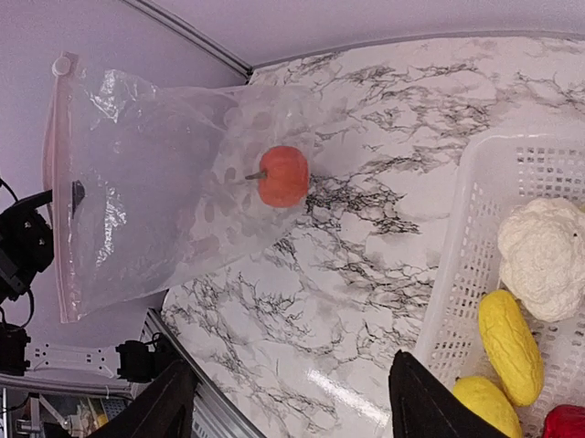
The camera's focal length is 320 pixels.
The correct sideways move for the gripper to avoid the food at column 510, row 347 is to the left.
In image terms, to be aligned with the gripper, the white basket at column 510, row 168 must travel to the left.
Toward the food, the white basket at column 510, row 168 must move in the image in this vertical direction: down.
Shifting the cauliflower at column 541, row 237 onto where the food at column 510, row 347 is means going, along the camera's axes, 0.013 m left, 0.100 m down and 0.013 m forward.
